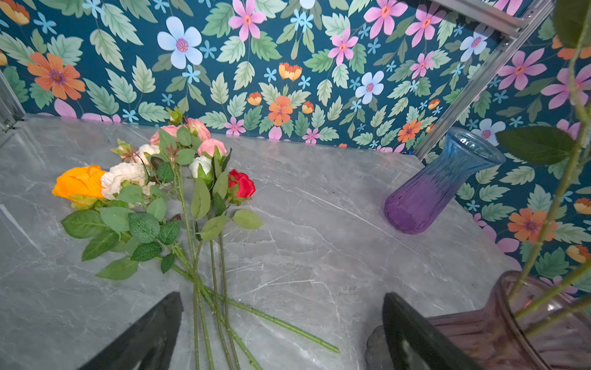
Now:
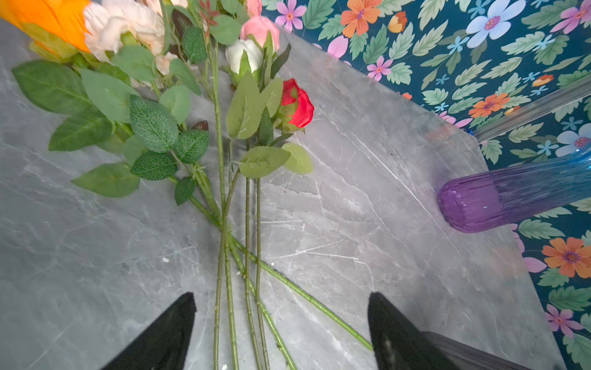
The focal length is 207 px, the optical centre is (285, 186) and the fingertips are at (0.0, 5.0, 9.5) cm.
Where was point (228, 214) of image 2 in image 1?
[198, 270]
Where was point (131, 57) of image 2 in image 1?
[128, 192]
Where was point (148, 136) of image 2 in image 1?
[141, 234]
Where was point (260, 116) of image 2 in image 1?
[210, 200]
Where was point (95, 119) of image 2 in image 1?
[108, 234]
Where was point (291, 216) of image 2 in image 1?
[251, 261]
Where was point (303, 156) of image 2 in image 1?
[252, 215]
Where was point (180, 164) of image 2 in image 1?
[164, 246]
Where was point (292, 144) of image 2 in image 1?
[244, 210]
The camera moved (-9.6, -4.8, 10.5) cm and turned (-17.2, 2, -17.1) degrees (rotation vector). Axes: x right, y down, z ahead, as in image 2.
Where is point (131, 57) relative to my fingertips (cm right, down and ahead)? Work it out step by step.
Same point in image 1: (128, 192)
Lens distortion: small, but non-square pixels can throw off triangulation
Depth by eye ≈ 19.6 cm
Right of the camera ≈ -14.6 cm
Down from the camera ≈ -11.5 cm
From the fingertips = (right, down, depth) - fingertips = (-14.6, -11.5, 19.6) - (0.0, 5.0, 9.5) = (-14.6, -16.5, 10.1) cm
Between the fingers? no
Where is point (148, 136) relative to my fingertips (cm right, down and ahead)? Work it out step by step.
Same point in image 1: (141, 234)
Lens distortion: small
With the camera's turn undone = (141, 234) rotated by (17.2, -2, 17.1) degrees = (130, 125)
Disparity in x = 130 - 148 = -18 px
Pixels from centre = 130 - 285 = -155 px
Depth = (focal length * move right - pixels from centre * move ahead) / disparity = (207 * (-9.6) - (-155) * 10.5) / (-18) = (-1987.2 - (-1627.5)) / (-18) = -359.7 / (-18) = 20.0 cm
Right of the camera ≈ -13.3 cm
Down from the camera ≈ -4.5 cm
From the fingertips = (right, down, depth) - fingertips = (-13.3, -4.5, 20.0) - (0.0, 5.0, 9.5) = (-13.3, -9.5, 10.5) cm
Between the fingers? no
